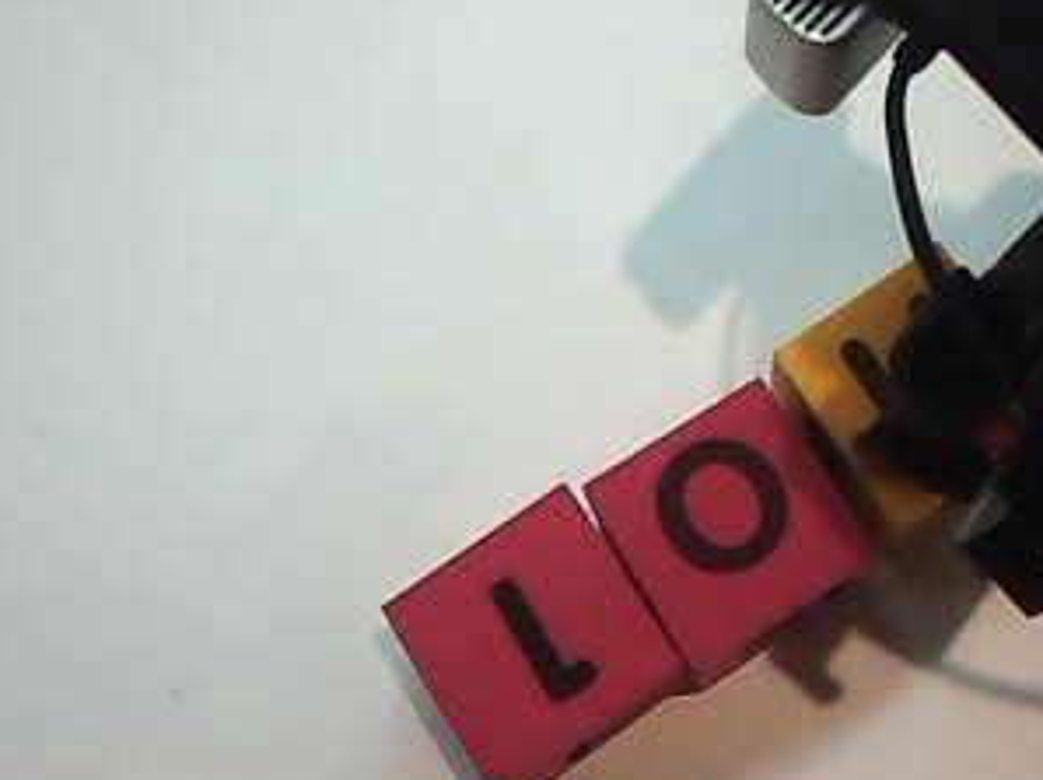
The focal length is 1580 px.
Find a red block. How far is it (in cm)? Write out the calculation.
Location: (726, 519)
Edges: (673, 434), (788, 618)
Apparent size = sqrt((788 - 673)^2 + (618 - 434)^2) = 217 px
Actual size: about 5.1 cm
Depth = focal length * actual size / apparent size = 1580 * 5.1 / 217 = 37.1 cm
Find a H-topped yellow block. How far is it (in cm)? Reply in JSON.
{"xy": [813, 372], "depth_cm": 37.3}
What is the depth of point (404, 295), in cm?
45.7
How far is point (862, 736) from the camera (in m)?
0.41
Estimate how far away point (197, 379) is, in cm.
45.1
